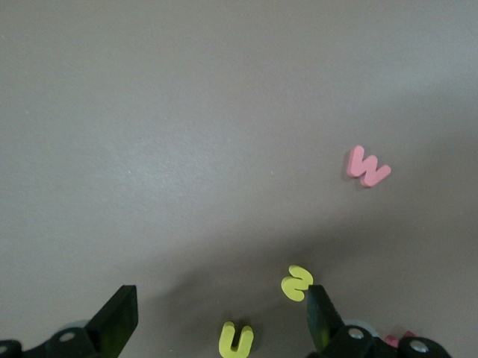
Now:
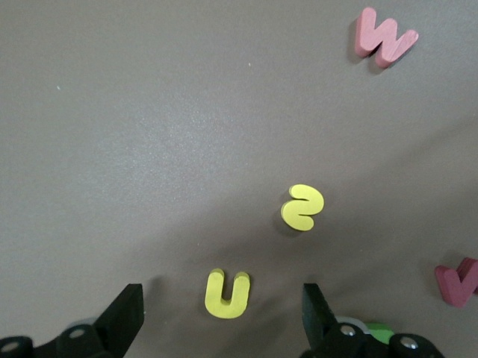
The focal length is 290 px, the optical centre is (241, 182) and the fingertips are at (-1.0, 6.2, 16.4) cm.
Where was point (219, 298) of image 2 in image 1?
[230, 346]
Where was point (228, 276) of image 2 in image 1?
[236, 328]
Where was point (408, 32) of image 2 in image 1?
[384, 166]
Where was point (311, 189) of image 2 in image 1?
[304, 270]
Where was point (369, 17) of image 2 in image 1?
[359, 152]
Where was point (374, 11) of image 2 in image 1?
[363, 148]
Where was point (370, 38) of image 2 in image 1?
[358, 167]
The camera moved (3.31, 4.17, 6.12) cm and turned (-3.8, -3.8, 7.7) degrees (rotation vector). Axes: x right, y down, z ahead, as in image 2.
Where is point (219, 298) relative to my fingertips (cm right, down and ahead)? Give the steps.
In image 1: (230, 346)
Lens distortion: small
Without the rotation = (230, 346) rotated by (3.8, 3.8, -7.7) degrees = (269, 321)
Disparity in x = 269 - 219 = 50 px
Pixels from centre = 269 - 241 = 28 px
Depth = (focal length × move right - pixels from centre × move ahead) / disparity = (290 × 3.31 - 28 × 6.12) / 50 = (959.9 - 171.36) / 50 = 788.54 / 50 = 15.8 cm
Right of the camera = (x - centre x) × depth / focal length = (219 - 241) × 15.8 / 290 = -1.2 cm
Down from the camera = (y - centre y) × depth / focal length = (298 - 182) × 15.8 / 290 = 6.3 cm
Offset = (right, down, depth) - fingertips = (-1.2, 6.3, 15.8) - (-1.0, 6.2, 16.4) = (-0.2, 0.1, -0.6) cm
Between the fingers? yes
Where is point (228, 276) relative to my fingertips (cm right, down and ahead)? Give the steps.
In image 1: (236, 328)
Lens distortion: small
Without the rotation = (236, 328) rotated by (3.8, 3.8, -7.7) degrees = (273, 303)
Disparity in x = 273 - 228 = 45 px
Pixels from centre = 273 - 241 = 32 px
Depth = (focal length × move right - pixels from centre × move ahead) / disparity = (290 × 3.31 - 32 × 6.12) / 45 = (959.9 - 195.84) / 45 = 764.06 / 45 = 17.0 cm
Right of the camera = (x - centre x) × depth / focal length = (228 - 241) × 17.0 / 290 = -0.8 cm
Down from the camera = (y - centre y) × depth / focal length = (276 - 182) × 17.0 / 290 = 5.5 cm
Offset = (right, down, depth) - fingertips = (-0.8, 5.5, 17.0) - (-1.0, 6.2, 16.4) = (0.2, -0.7, 0.6) cm
Between the fingers? maybe
